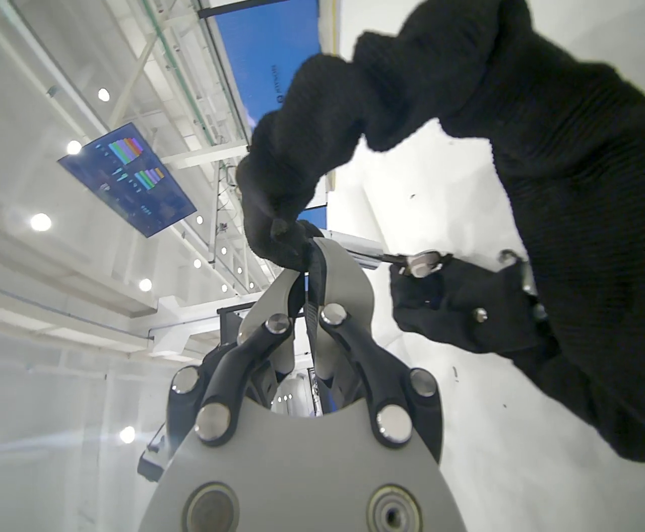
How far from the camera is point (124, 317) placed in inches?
163.61

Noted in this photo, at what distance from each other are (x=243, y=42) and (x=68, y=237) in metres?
3.39

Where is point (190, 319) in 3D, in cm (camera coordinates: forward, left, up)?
(458.4, 226.9, -113.3)

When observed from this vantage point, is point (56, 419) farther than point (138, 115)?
No

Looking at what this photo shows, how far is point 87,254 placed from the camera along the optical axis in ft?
11.31

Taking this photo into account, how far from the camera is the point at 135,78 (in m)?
3.65

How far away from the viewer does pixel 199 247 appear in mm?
5449

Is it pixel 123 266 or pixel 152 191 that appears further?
pixel 123 266

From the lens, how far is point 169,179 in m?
2.98

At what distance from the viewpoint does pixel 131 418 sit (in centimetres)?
384.0

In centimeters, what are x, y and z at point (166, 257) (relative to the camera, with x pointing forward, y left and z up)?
(494.7, 295.0, 4.9)

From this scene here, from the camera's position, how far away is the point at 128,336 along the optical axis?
3.81 m

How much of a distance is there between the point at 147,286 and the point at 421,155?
522.0 cm

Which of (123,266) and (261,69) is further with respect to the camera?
(123,266)

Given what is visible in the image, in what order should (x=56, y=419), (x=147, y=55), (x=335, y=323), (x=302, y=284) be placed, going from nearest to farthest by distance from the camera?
1. (x=335, y=323)
2. (x=302, y=284)
3. (x=56, y=419)
4. (x=147, y=55)

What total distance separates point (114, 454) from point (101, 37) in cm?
652.6

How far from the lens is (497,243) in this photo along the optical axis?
0.400ft

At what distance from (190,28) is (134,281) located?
4.45m

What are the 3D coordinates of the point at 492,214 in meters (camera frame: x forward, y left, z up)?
(0.121, -0.097, 0.024)

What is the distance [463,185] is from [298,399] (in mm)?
5422

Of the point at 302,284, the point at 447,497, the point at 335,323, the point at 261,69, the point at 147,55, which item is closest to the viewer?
the point at 447,497

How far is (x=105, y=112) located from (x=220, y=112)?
1.86 metres

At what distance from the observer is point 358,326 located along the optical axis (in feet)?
0.27
